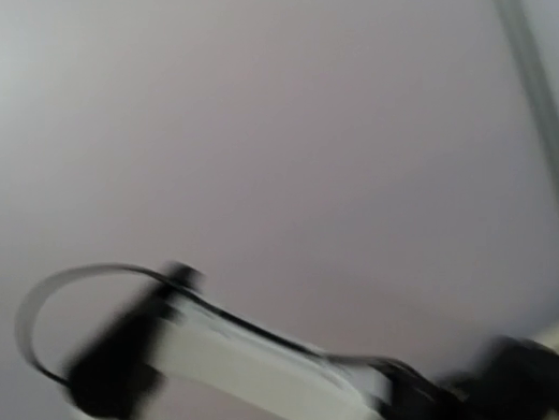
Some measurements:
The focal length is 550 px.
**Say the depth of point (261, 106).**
Estimated at 0.724 meters.

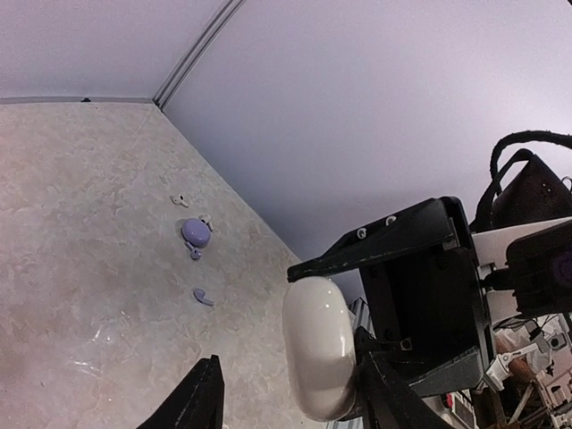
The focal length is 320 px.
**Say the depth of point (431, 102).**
Estimated at 0.595 meters.

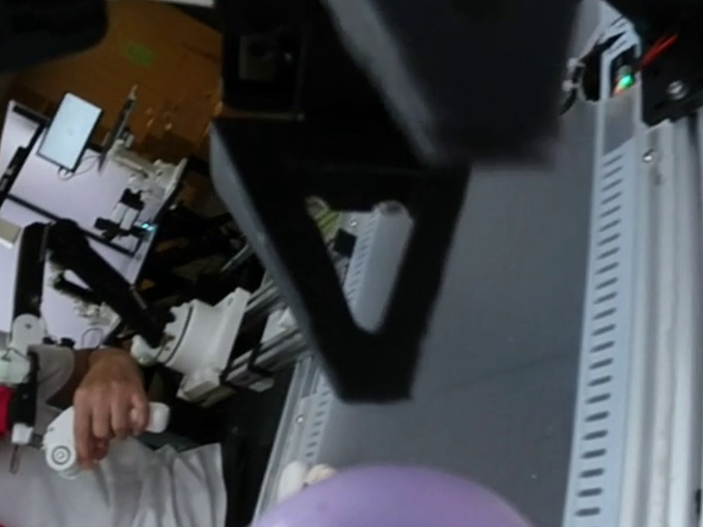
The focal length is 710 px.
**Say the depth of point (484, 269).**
Estimated at 0.558 meters.

